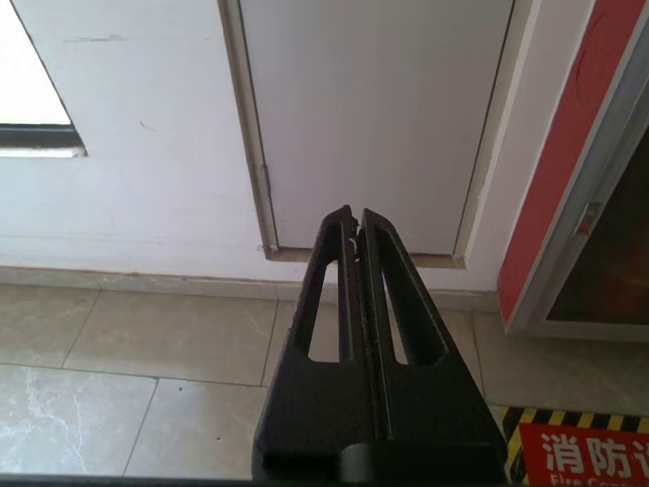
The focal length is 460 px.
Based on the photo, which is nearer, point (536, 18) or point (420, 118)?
point (536, 18)

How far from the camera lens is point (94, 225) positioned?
1319mm

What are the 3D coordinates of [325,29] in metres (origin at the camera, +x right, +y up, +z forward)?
(0.003, 0.417, 0.895)

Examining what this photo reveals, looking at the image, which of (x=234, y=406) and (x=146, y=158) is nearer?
(x=146, y=158)

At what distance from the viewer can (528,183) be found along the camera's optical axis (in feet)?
3.492

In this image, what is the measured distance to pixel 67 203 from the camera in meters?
1.261

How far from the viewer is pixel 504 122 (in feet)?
3.206

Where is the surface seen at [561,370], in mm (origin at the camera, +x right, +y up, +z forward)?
(649, -347, 1273)

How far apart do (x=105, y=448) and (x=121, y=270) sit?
1.747 feet

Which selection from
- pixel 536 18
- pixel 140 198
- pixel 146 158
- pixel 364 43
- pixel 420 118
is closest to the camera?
pixel 536 18

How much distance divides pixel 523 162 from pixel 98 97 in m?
0.952

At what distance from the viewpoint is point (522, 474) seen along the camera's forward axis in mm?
1109

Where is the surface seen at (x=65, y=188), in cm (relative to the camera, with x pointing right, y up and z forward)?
(-69.4, 14.9, 122.1)

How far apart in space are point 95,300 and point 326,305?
75.9 centimetres

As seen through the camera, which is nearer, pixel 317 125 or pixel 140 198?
pixel 317 125

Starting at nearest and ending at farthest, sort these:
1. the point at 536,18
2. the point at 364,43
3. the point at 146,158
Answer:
1. the point at 536,18
2. the point at 364,43
3. the point at 146,158

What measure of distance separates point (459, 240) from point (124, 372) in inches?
40.14

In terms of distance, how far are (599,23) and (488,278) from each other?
0.722 metres

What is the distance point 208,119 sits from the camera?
3.373 ft

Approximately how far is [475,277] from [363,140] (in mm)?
541

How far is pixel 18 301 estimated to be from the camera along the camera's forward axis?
4.941 ft

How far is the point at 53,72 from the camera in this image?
0.973 metres

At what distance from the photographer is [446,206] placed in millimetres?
1192
